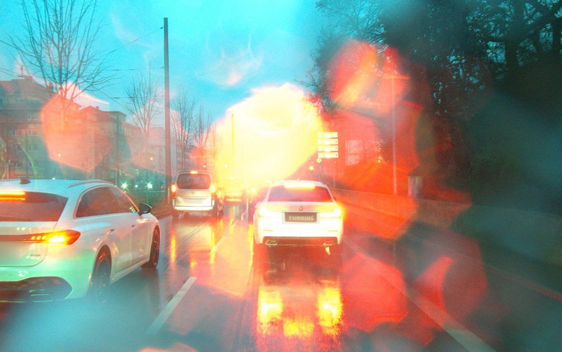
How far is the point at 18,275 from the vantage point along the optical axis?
501 centimetres

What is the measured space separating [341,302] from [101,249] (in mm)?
5193

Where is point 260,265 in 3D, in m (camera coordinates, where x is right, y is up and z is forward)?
(-0.39, -1.60, 9.92)

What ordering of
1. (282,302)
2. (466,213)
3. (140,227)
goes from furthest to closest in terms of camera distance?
1. (466,213)
2. (282,302)
3. (140,227)

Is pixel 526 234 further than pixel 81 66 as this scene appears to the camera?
No

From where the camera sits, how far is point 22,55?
47.9 ft

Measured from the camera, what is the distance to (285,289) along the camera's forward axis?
32.3 feet

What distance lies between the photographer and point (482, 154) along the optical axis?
46.3 ft

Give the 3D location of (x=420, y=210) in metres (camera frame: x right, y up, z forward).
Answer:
(4.49, -1.04, 17.00)

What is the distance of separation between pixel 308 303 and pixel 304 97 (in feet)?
124

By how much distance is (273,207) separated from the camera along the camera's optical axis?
32.9 feet

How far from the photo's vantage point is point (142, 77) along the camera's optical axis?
24939 mm

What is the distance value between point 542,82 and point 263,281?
6.37 meters

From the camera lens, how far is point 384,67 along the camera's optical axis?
2506 centimetres

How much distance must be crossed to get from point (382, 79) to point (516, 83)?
11.1m

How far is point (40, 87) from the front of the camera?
14.8m

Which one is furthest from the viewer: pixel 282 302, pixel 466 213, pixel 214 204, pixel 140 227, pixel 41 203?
pixel 214 204

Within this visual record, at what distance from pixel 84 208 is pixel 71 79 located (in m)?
10.3

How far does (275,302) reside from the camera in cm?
988

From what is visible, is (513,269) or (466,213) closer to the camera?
(513,269)

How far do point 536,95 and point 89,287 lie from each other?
8.94 m

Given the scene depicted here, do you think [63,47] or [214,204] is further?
[214,204]

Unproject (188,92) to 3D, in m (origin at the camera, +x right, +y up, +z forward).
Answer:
(-6.15, 5.24, 35.27)
